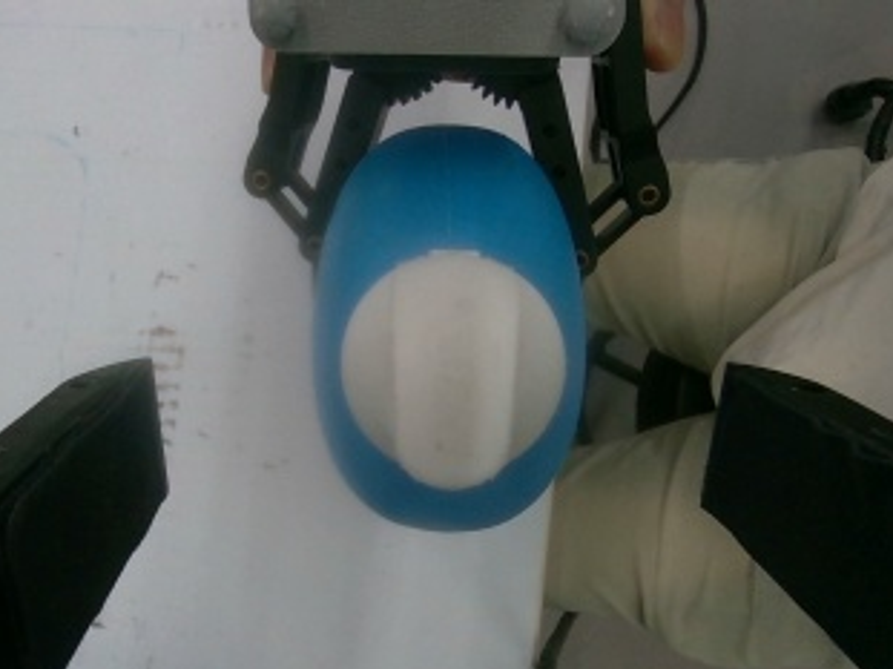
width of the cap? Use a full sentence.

From the image, the width of the cap is estimated at 3.7 centimeters.

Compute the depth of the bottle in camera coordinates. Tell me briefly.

The scene depth at the bottle is 11.5 centimeters.

